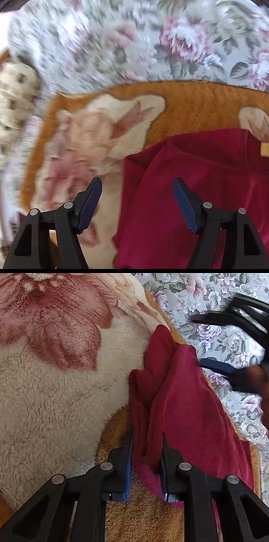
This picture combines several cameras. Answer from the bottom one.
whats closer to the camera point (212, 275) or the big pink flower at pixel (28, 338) the big pink flower at pixel (28, 338)
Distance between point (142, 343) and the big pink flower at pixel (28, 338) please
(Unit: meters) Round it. ~0.14 m
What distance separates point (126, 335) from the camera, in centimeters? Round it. ~17 cm
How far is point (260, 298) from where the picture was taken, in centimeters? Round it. ~28 cm
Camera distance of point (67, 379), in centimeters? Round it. ~10 cm
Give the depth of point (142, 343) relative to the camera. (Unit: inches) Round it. ~8 in
